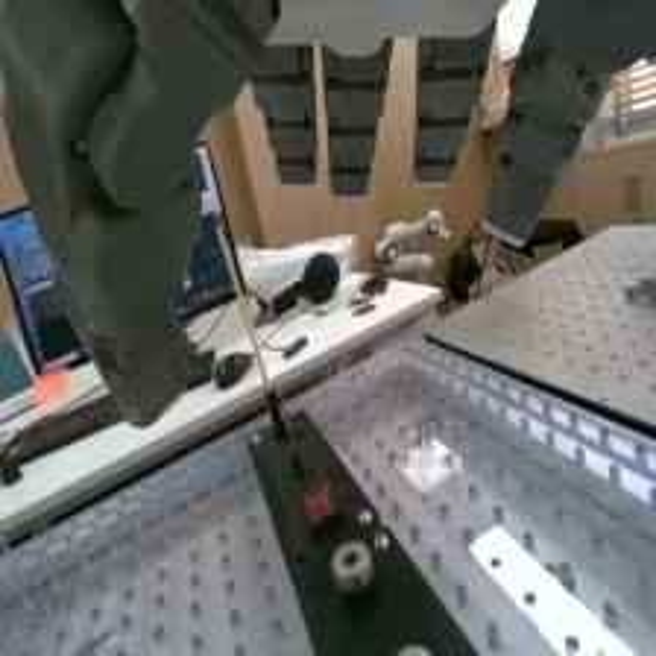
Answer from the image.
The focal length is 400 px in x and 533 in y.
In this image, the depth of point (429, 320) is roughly 35.7 inches.
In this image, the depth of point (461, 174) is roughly 126.2 inches.
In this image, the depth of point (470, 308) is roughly 22.0 inches.
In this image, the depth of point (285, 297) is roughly 44.4 inches.
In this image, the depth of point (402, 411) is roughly 15.4 inches.
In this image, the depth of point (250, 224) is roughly 105.9 inches.
